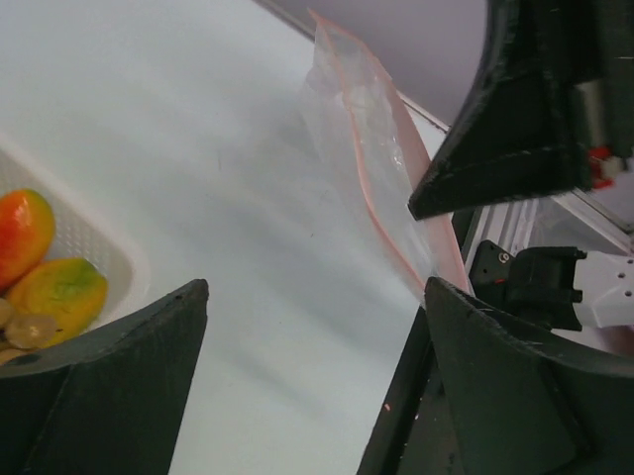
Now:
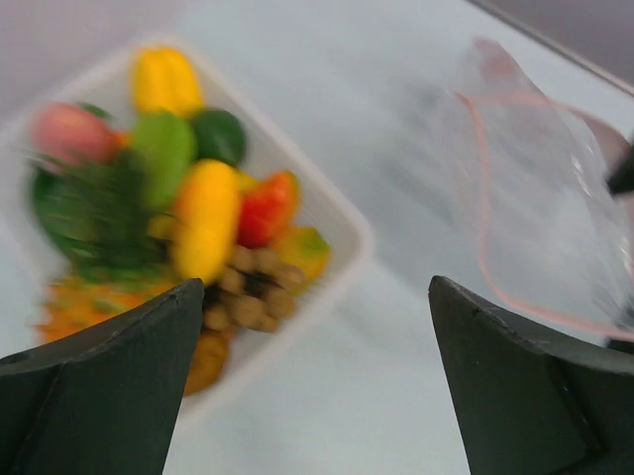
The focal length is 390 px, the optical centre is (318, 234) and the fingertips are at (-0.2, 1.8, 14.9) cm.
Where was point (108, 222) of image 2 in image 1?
out of view
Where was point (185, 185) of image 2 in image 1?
out of view
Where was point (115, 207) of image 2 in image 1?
out of view
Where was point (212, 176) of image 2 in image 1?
out of view
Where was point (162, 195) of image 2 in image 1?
out of view
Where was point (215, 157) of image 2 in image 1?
out of view
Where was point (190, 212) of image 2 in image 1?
out of view
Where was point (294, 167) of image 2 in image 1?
[42, 189]
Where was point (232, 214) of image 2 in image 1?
out of view
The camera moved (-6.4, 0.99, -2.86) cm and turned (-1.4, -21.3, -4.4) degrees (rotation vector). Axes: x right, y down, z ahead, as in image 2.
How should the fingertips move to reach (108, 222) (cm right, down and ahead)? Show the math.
In image 1: out of view, so can't triangulate
Depth by eye ~ 26.3 cm
Right of the camera = (x - centre x) * depth / focal length = (108 - 318) * 26.3 / 390 = -14.2 cm
Down from the camera = (y - centre y) * depth / focal length = (222 - 234) * 26.3 / 390 = -0.8 cm
Offset = (right, down, depth) - fingertips = (-14.2, -0.8, 26.3) - (-0.2, 1.8, 14.9) = (-14.0, -2.6, 11.4) cm
Between the fingers? no
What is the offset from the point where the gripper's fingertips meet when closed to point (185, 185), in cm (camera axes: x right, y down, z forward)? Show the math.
In image 1: out of view, so can't triangulate
Depth by eye ~ 34.5 cm
Right of the camera = (x - centre x) * depth / focal length = (185 - 318) * 34.5 / 390 = -11.8 cm
Down from the camera = (y - centre y) * depth / focal length = (185 - 234) * 34.5 / 390 = -4.3 cm
Offset = (right, down, depth) - fingertips = (-11.8, -4.3, 34.5) - (-0.2, 1.8, 14.9) = (-11.6, -6.1, 19.6) cm
Between the fingers? no
